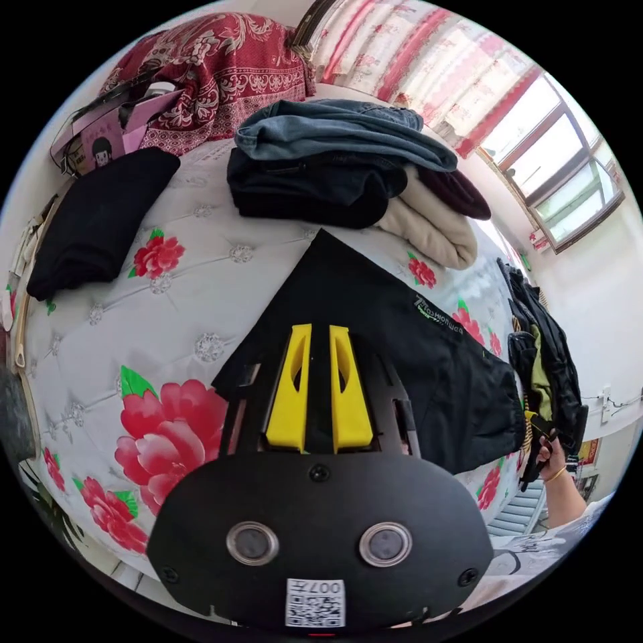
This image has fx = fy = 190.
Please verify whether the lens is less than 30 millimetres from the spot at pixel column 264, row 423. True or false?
false
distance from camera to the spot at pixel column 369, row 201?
approx. 235 millimetres
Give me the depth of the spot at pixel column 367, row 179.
approx. 193 millimetres
